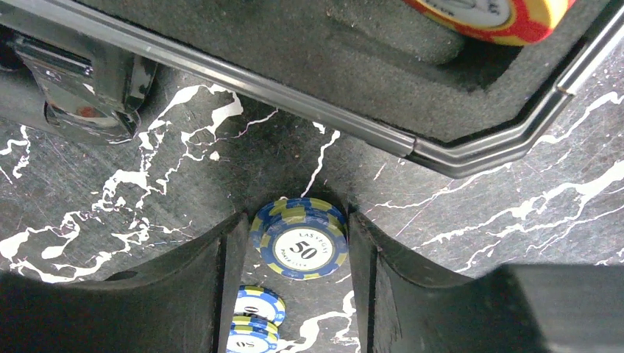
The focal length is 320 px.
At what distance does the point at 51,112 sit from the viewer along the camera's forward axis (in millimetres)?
97

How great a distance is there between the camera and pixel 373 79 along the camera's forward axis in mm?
66

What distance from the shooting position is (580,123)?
0.410 feet

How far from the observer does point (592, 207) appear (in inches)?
5.81

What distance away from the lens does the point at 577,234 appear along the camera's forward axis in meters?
0.156

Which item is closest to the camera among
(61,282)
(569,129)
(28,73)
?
(28,73)

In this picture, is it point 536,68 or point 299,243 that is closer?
point 536,68

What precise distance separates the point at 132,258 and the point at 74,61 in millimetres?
127

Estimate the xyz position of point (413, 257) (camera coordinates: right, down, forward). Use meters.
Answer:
(0.029, 0.022, 0.090)

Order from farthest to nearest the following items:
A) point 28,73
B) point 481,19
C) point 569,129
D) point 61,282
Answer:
1. point 61,282
2. point 569,129
3. point 28,73
4. point 481,19

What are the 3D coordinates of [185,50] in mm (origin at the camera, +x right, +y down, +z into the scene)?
(-25, -25, 62)

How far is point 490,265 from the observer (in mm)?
168

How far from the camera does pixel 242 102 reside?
12.1 cm

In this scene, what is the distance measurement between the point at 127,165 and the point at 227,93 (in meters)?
0.057

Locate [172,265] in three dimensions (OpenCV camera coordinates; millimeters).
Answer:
(-36, 22, 82)

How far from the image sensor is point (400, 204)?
0.147m

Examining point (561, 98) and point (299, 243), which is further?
point (299, 243)

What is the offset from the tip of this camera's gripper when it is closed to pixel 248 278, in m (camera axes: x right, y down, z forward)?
(-0.027, 0.036, 0.025)

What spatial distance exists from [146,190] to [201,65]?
3.96 inches

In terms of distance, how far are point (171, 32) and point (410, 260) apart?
0.077m

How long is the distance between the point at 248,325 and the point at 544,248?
164mm

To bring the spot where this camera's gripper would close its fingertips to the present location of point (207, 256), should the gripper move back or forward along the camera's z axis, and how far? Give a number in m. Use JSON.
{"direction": "back", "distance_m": 0.057}

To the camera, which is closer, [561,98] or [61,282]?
[561,98]

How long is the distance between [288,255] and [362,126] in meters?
0.093

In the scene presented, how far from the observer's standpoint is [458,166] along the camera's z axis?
7.5 cm

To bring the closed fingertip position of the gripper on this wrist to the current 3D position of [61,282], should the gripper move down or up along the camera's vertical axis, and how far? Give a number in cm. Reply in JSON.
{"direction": "down", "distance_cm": 4.2}

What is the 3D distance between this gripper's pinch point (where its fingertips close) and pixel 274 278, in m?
0.046
